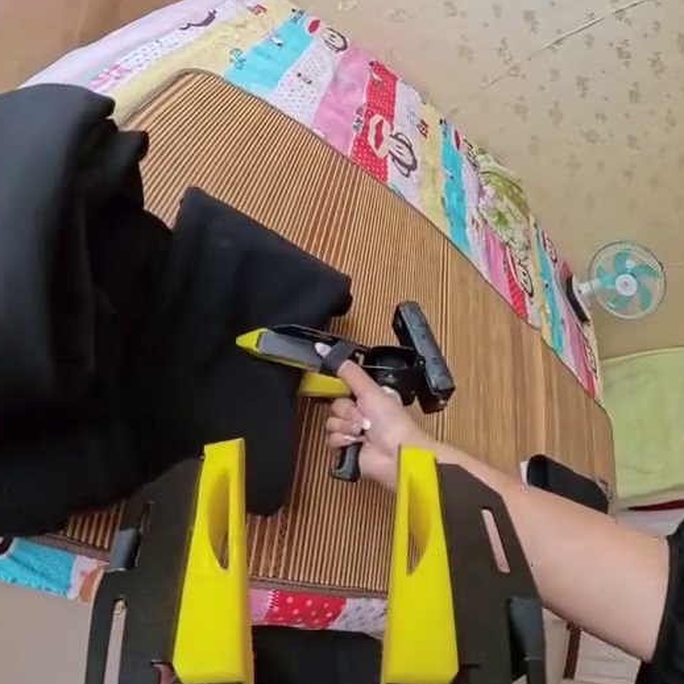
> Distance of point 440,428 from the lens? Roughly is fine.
Around 0.64 m.
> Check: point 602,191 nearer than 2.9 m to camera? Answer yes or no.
yes
